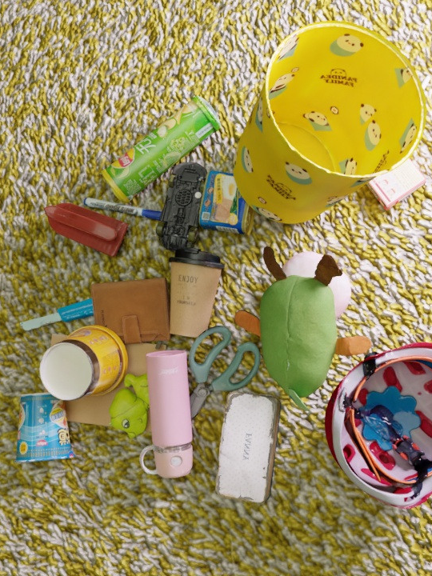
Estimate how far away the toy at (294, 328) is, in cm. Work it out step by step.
Opposite edges: (267, 246), (306, 410)
Actual span across the line of sight ≈ 25.7 cm
Apparent span = √((306 - 267)² + (410 - 246)²) = 169 px
Focal length ≈ 730 px
Depth = focal length · actual span / apparent span = 730 · 25.7 / 169 = 111.0 cm
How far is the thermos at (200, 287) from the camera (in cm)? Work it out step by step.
Opposite edges: (195, 248), (195, 337)
Actual span across the line of sight ≈ 14.7 cm
Apparent span = 337 - 248 = 89 px
Depth = focal length · actual span / apparent span = 730 · 14.7 / 89 = 120.6 cm
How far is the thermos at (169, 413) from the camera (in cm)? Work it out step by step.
Opposite edges: (166, 350), (165, 478)
Actual span across the line of sight ≈ 20.5 cm
Apparent span = √((166 - 165)² + (478 - 350)²) = 128 px
Depth = focal length · actual span / apparent span = 730 · 20.5 / 128 = 116.9 cm
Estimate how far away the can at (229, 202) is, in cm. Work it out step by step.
Opposite edges: (225, 172), (226, 232)
Actual span across the line of sight ≈ 10.0 cm
Apparent span = √((226 - 225)² + (232 - 172)²) = 60 px
Depth = focal length · actual span / apparent span = 730 · 10.0 / 60 = 121.7 cm
